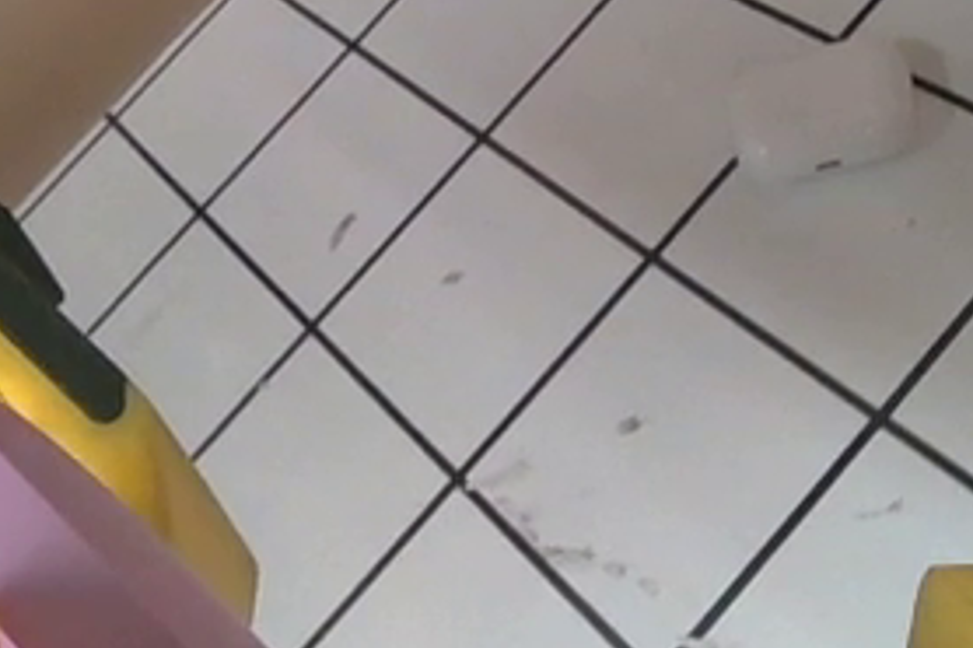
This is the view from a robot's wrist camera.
> narrower than 100 mm, the object near column 824, row 117?
Yep
> Tell me how far into the scene the object near column 824, row 117 sits, measured from the camera. A rough figure will do.
The camera is 449 mm from the object near column 824, row 117.
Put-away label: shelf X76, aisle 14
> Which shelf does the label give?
Shelf X76
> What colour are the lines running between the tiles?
Black or very dark grey
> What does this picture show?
It shows a close view of a tiled surface with some smudges and a pale, rounded object on it, with parts of what is probably a gripper at the edges.
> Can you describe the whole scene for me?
The camera looks down at a pale tiled surface with dark grout lines, marked by several dark smudges. A whitish, rounded object sits on the tiles toward the upper right, and a brown area fills the upper left corner. Yellow, black and pink parts, probably belonging to the gripper, poke in at the lower left, with another bit of yellow at the lower right.
